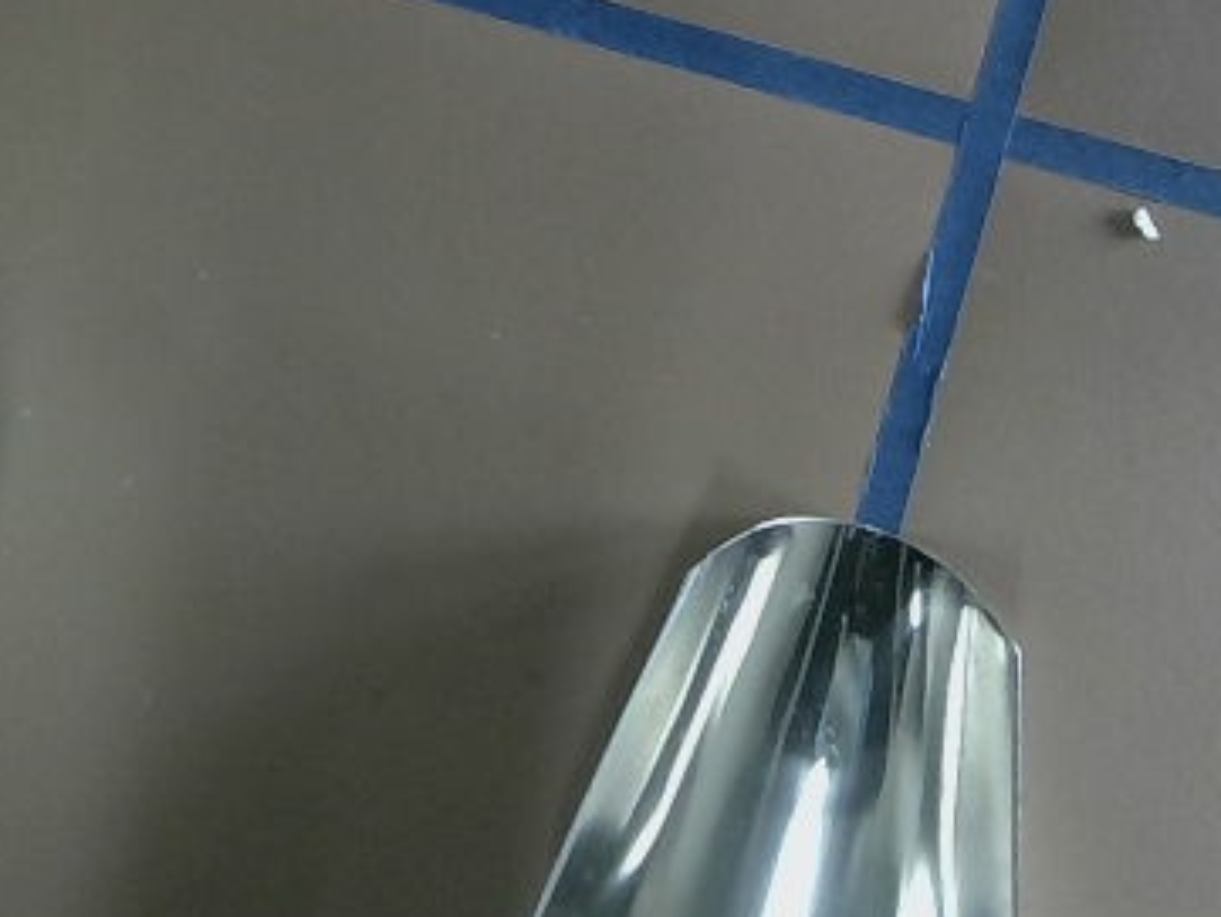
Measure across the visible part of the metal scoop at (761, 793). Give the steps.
True size ≈ 8.9 cm
Edges: (590, 793), (1016, 793)
Apparent size = 1016 − 590 = 426 px
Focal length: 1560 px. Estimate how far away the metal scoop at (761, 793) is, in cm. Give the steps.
Distance from the camera = focal length × true size / apparent size = 1560 × 8.9 / 426 = 32.6 cm
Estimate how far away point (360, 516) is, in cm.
33.4
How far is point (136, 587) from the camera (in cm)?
33.2
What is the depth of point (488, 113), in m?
0.335
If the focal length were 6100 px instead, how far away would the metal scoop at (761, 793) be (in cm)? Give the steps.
Distance from the camera = focal length × true size / apparent size = 6100 × 8.9 / 426 = 127.4 cm
